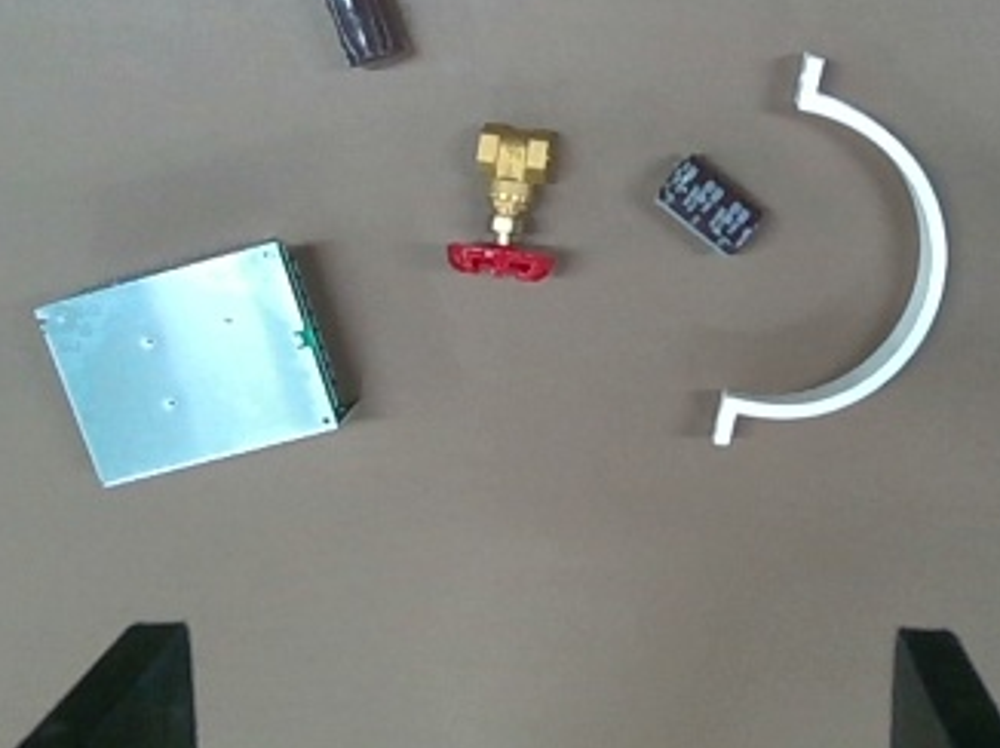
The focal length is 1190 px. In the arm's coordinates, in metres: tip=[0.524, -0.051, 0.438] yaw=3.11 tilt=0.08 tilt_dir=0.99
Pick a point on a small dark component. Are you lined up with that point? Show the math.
Small dark component: pixel (700, 194)
Where the gripper would land: (633, 232)
Gap right in the image ≈ 0.033 m
Gap up in the image ≈ 0.021 m
Image right, in the arm's axes = (cos(yaw), sin(yaw)) = (cos(3.11), sin(3.11)) = (-1.000, 0.032)
Image up, in the arm's axes = (-sin(yaw), cos(yaw)) = (-0.032, -1.000)
Move = gap right × image right + gap up × image up = 0.033 × (-1.000, 0.032) + 0.021 × (-0.032, -1.000) = (-0.034, -0.020) m
Goal = tip + move = (0.524, -0.051) + (-0.034, -0.020) = (0.490, -0.071) m
Distance to move = √((-0.034)² + (-0.020)²) = 0.039 m
Lined up (within 0.02 m)? 0.039 ≥ 0.02, so no
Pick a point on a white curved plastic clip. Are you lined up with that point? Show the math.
White curved plastic clip: pixel (930, 277)
Where the gripper would land: (633, 232)
Gap right in the image ≈ 0.145 m
Gap up in the image ≈ -0.021 m
Image right, in the arm's axes = (cos(yaw), sin(yaw)) = (cos(3.11), sin(3.11)) = (-1.000, 0.032)
Image up, in the arm's axes = (-sin(yaw), cos(yaw)) = (-0.032, -1.000)
Move = gap right × image right + gap up × image up = 0.145 × (-1.000, 0.032) + (-0.021) × (-0.032, -1.000) = (-0.144, 0.026) m
Goal = tip + move = (0.524, -0.051) + (-0.144, 0.026) = (0.380, -0.025) m
Distance to move = √((-0.144)² + 0.026²) = 0.146 m
Lined up (within 0.02 m)? 0.146 ≥ 0.02, so no
